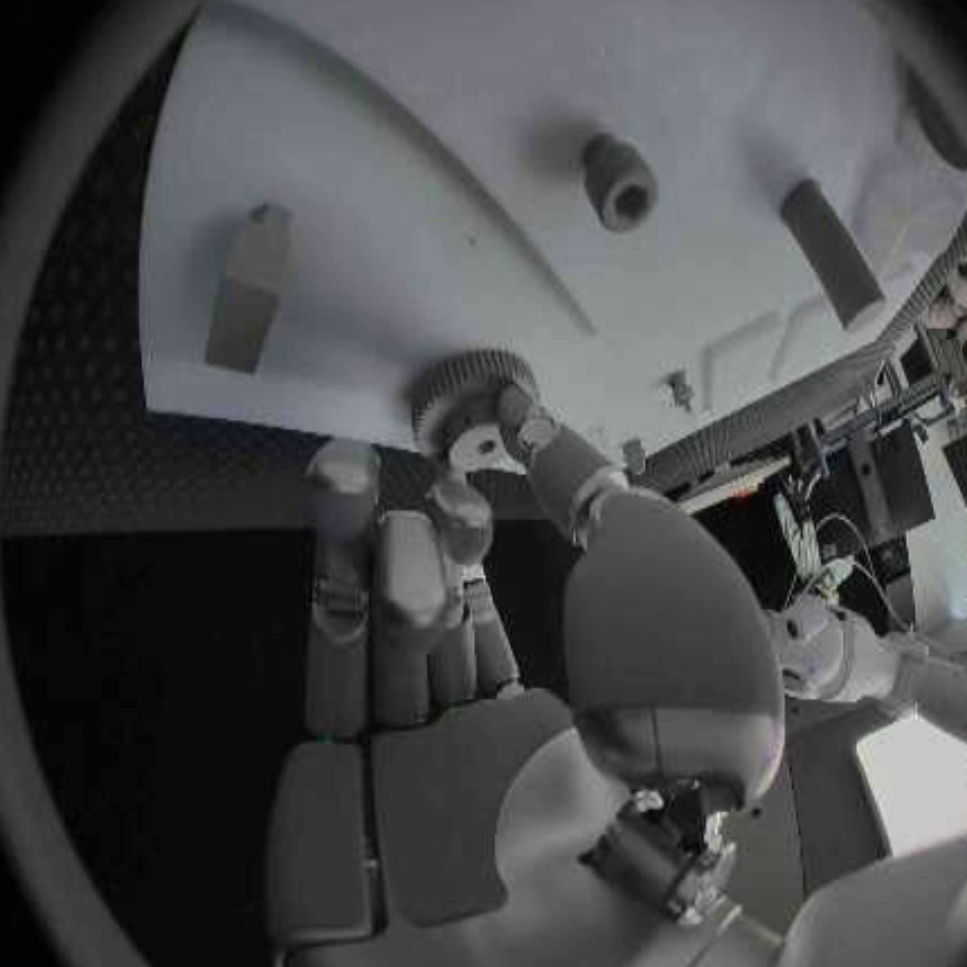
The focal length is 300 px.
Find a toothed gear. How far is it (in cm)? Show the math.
Position in the image: (459, 394)
Edges: (412, 426), (521, 360)
Apparent span = √((521 - 412)² + (426 - 360)²) = 127 px
Actual span ≈ 5.2 cm
Distance from the camera = focal length × actual span / apparent span = 300 × 5.2 / 127 = 12.3 cm
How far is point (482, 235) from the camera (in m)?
0.068
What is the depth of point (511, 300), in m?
0.094
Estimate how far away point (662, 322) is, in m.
0.110
